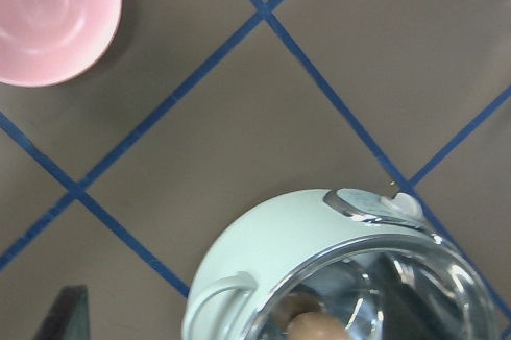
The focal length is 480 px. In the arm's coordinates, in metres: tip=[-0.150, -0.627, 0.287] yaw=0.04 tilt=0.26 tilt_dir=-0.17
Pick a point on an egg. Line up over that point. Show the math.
Egg: at (318, 337)
Going straight down, the gripper lands at: (129, 138)
Gap right in the picture ≈ 0.149 m
Gap up in the picture ≈ -0.171 m
Picture right, in the arm's axes = (cos(yaw), sin(yaw)) = (cos(0.04), sin(0.04)) = (0.999, 0.040)
Picture up, in the arm's axes = (-sin(yaw), cos(yaw)) = (-0.040, 0.999)
Move = gap right × picture right + gap up × picture up = 0.149 × (0.999, 0.040) + (-0.171) × (-0.040, 0.999) = (0.156, -0.165) m
New position = tip + move = (-0.150, -0.627) + (0.156, -0.165) = (0.006, -0.792) m
Distance to move = √(0.156² + (-0.165)²) = 0.227 m
Lined up already (within 0.02 m)? 0.227 ≥ 0.02, so no
